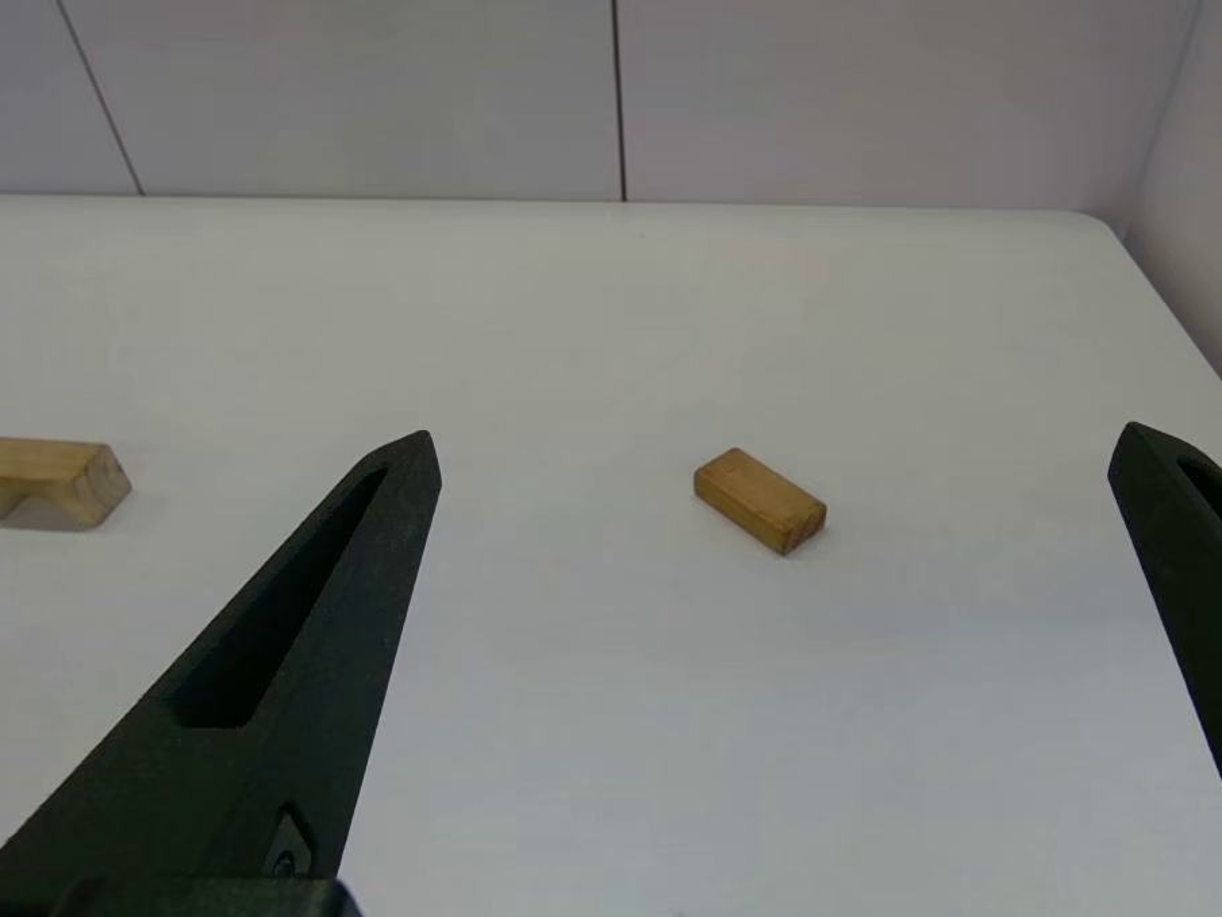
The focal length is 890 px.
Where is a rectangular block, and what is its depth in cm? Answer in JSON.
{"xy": [759, 502], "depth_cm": 39.6}
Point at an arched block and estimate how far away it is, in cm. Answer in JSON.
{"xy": [41, 478], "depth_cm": 40.2}
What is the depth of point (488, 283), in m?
0.58
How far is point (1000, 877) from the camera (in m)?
0.29
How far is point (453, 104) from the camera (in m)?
0.62
